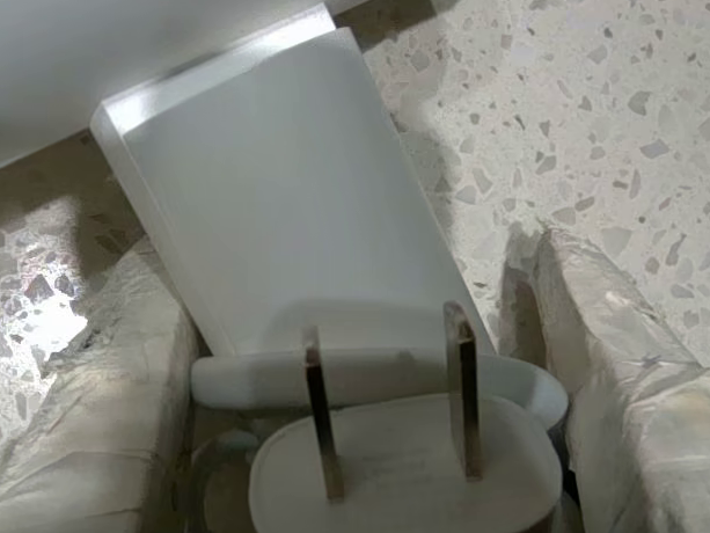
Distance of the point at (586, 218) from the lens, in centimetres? approximately 17.3 centimetres
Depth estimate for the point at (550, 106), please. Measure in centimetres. approximately 16.9 centimetres
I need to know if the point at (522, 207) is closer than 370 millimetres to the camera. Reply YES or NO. YES
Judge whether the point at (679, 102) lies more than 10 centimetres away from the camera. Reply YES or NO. YES
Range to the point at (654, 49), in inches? approximately 6.9 inches
